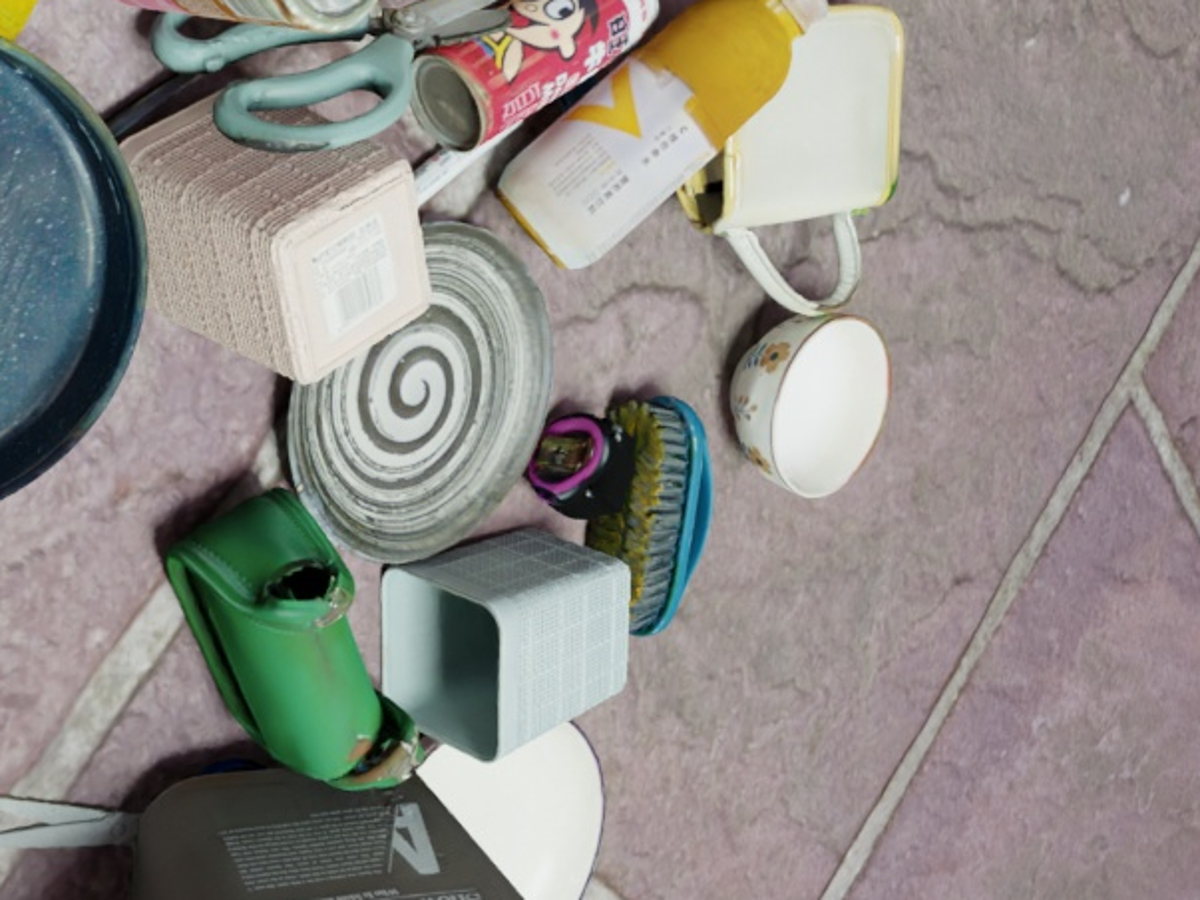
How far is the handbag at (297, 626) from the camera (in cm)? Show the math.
Edges: (239, 502), (366, 789)
Physical span ≈ 14.8 cm
Span in pixels = √((366 − 239)² + (789 − 502)²) = 314 px
Focal length ≈ 1830 px
Depth = focal length × physical span / span in pixels = 1830 × 14.8 / 314 = 86.3 cm
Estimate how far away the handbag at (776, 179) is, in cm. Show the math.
Edges: (902, 25), (728, 246)
Physical span ≈ 16.2 cm
Span in pixels = √((902 − 728)² + (246 − 25)²) = 281 px
Depth = focal length × physical span / span in pixels = 1830 × 16.2 / 281 = 105.5 cm
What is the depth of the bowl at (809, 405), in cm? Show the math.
Edges: (808, 316), (808, 498)
Physical span ≈ 11.1 cm
Span in pixels = 498 − 316 = 182 px
Depth = focal length × physical span / span in pixels = 1830 × 11.1 / 182 = 111.6 cm
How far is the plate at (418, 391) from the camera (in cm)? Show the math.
Edges: (533, 279), (325, 530)
Physical span ≈ 16.7 cm
Span in pixels = √((533 − 325)² + (530 − 279)²) = 326 px
Depth = focal length × physical span / span in pixels = 1830 × 16.7 / 326 = 93.7 cm
